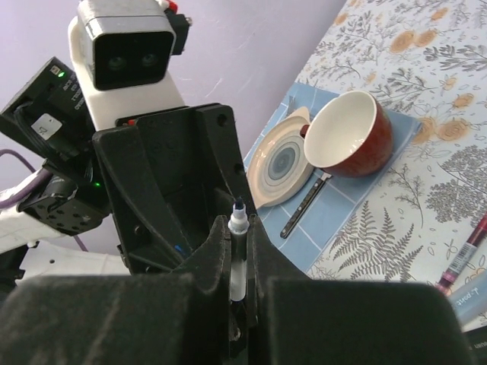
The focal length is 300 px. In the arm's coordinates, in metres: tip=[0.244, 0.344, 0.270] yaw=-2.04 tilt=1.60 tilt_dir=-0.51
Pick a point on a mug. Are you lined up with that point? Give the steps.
Mug: pixel (348, 141)
Going straight down, the gripper lands at: (462, 328)
Gap right in the picture ≈ -0.016 m
Gap up in the picture ≈ 0.240 m
Picture right, in the arm's axes = (cos(yaw), sin(yaw)) = (cos(-2.04), sin(-2.04)) = (-0.452, -0.892)
Picture up, in the arm's axes = (-sin(yaw), cos(yaw)) = (0.892, -0.452)
Move = gap right × picture right + gap up × picture up = -0.016 × (-0.452, -0.892) + 0.240 × (0.892, -0.452) = (0.221, -0.094) m
New position = tip + move = (0.244, 0.344) + (0.221, -0.094) = (0.465, 0.250) m
Length of the move = √(0.221² + (-0.094)²) = 0.240 m
Lined up (within 0.02 m)? 0.240 ≥ 0.02, so no
